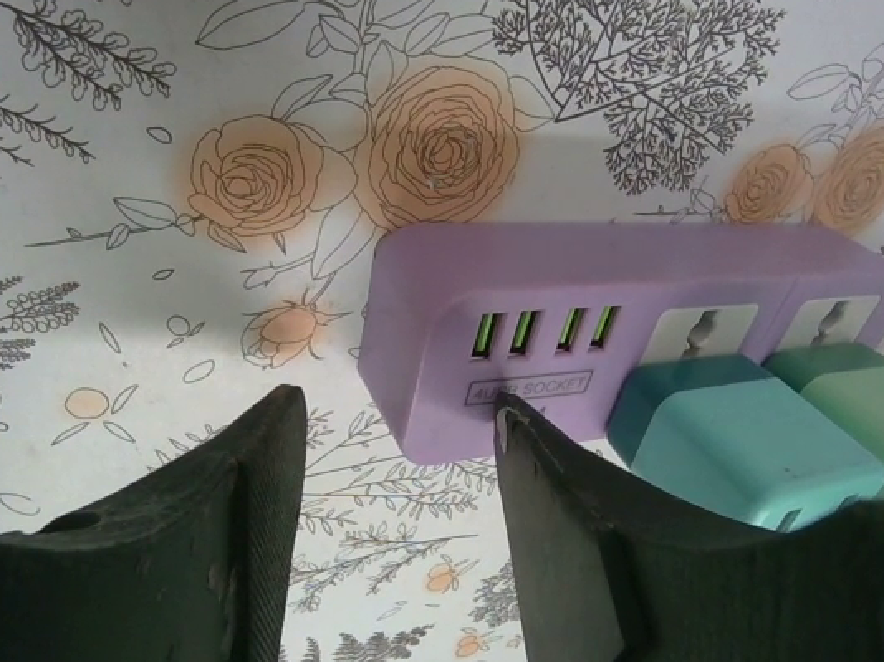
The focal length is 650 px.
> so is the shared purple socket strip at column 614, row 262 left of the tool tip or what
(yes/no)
no
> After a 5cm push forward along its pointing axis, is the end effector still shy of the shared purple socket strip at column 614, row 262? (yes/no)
no
